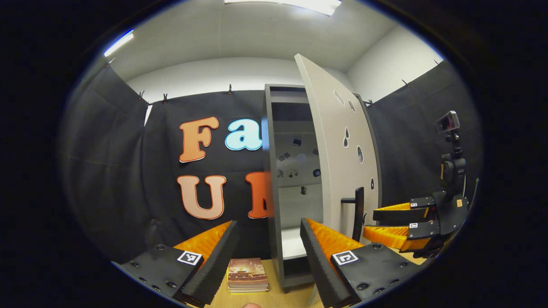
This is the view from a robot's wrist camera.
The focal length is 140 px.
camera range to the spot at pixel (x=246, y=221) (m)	0.687
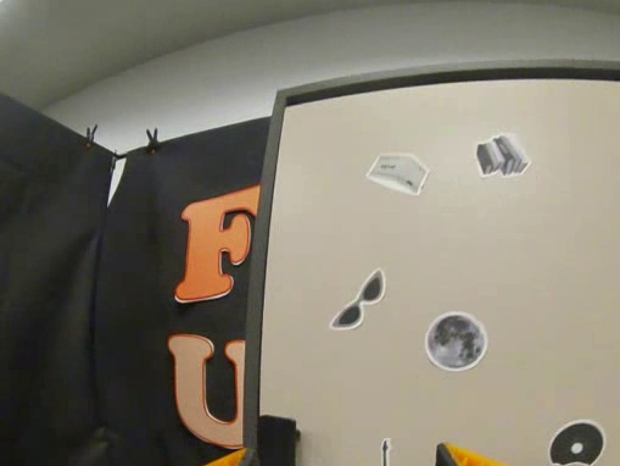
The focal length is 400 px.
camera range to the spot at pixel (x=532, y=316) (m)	0.237
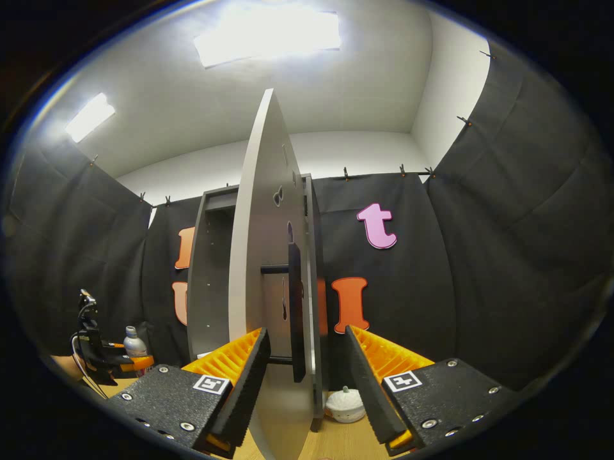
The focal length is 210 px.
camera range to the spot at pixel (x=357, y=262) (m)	0.813
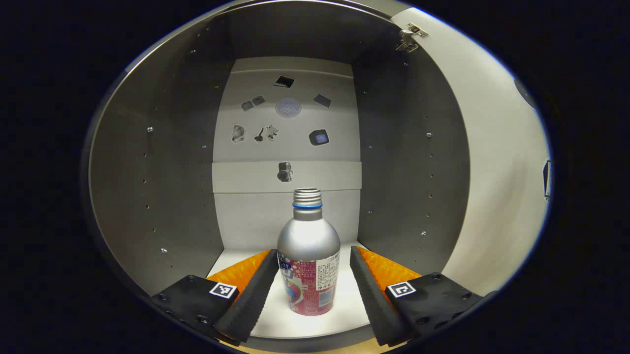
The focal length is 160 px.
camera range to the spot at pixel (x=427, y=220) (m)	0.166
